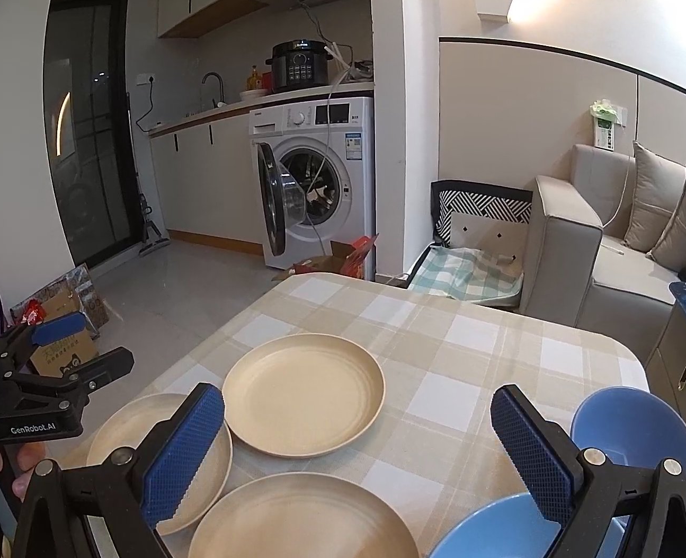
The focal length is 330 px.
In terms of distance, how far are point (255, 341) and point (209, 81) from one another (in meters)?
2.504

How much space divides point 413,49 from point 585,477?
138.0cm

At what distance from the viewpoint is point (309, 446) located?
0.315 meters

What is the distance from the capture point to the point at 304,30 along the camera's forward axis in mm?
1589

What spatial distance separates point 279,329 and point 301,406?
0.552 ft

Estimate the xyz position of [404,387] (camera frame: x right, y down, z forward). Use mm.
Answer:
(78, 136, 388)

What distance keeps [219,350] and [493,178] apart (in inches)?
60.12

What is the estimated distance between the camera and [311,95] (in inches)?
48.49

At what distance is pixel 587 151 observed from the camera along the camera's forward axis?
1075mm

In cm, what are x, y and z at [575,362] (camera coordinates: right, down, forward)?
(34.5, 12.1, 38.1)

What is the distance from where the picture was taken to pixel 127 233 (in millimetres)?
2043

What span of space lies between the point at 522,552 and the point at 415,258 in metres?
1.406

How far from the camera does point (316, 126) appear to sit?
47.85 inches

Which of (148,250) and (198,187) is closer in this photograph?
(198,187)

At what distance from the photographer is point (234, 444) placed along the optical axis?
0.316 metres

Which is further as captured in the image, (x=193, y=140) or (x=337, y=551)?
(x=193, y=140)

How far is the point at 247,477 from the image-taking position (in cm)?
27.9

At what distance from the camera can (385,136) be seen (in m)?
1.152

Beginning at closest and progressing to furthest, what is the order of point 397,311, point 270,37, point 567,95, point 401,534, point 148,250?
point 401,534 → point 397,311 → point 567,95 → point 270,37 → point 148,250

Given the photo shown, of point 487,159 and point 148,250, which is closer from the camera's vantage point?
point 487,159

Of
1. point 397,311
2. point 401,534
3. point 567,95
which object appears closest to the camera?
point 401,534

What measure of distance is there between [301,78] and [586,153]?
4.373ft

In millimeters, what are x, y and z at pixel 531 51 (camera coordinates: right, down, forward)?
(878, -1114, 1075)
